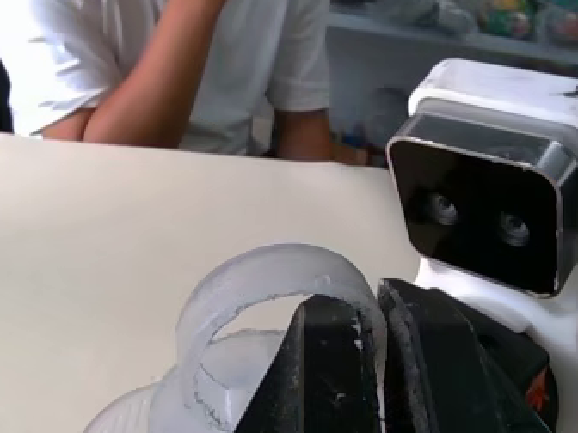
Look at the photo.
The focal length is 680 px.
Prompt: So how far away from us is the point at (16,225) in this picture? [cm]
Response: The camera is 50.3 centimeters from the point at (16,225).

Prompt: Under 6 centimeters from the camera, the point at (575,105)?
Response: No

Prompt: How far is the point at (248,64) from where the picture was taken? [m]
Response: It's about 0.922 meters away.

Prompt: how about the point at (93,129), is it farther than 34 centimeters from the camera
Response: Yes

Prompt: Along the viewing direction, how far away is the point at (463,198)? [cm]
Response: It's about 14.3 centimeters away.

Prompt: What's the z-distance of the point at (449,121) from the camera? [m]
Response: Estimated at 0.141 meters.

